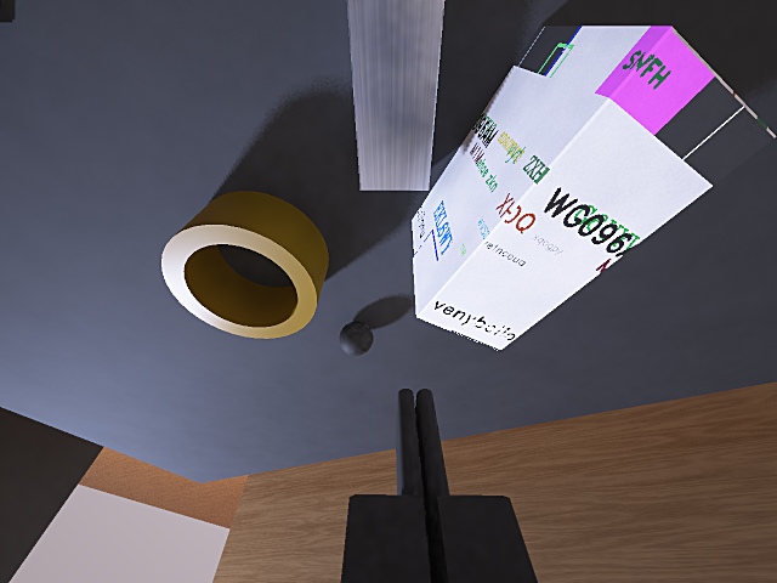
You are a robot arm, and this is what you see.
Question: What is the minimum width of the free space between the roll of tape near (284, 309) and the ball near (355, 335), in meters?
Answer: Around 0.044 meters.

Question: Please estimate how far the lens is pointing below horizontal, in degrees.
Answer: Around 49°.

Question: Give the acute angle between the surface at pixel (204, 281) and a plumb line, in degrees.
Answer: Around 0°.

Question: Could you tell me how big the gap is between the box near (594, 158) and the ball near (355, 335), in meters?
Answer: Around 0.108 meters.

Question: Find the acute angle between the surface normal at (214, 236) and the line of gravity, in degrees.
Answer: Around 0°.

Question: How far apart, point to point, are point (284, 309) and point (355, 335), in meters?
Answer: Around 0.067 meters.

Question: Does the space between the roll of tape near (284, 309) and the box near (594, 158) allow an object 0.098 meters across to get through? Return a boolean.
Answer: False

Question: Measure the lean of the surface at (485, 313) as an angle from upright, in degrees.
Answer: Around 90°.

